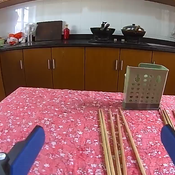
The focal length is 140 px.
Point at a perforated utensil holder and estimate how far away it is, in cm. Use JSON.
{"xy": [144, 87], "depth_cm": 42.3}
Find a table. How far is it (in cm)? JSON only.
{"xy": [36, 112], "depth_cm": 39.5}
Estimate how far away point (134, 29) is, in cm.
157.7
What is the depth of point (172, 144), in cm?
8.7
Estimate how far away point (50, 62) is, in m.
1.490
